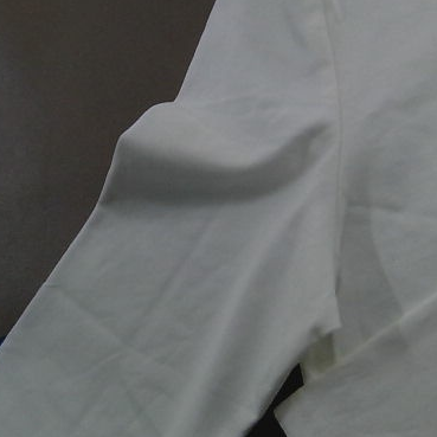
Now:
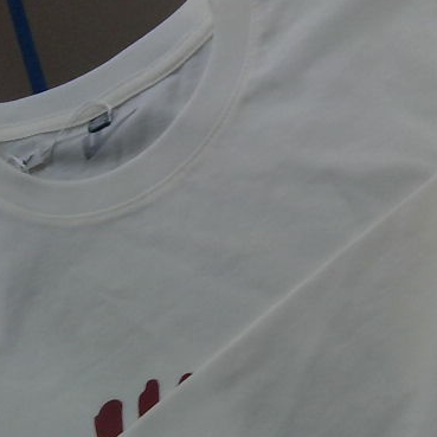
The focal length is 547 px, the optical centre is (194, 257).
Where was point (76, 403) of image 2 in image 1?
out of view
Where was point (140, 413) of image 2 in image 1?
out of view
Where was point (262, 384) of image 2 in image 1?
out of view
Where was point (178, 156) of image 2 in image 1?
out of view
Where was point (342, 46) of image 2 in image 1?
out of view
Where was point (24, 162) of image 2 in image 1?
out of view
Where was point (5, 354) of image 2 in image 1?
out of view
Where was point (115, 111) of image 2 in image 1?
out of view
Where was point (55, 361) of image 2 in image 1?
out of view
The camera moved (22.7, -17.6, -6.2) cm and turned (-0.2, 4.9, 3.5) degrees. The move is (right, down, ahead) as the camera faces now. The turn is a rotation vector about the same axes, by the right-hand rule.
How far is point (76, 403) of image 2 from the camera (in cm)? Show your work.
Match in image 1: out of view, so can't triangulate
Depth ≈ 29.0 cm
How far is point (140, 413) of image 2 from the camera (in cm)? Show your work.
Match in image 1: out of view, so can't triangulate
Depth ≈ 27.8 cm
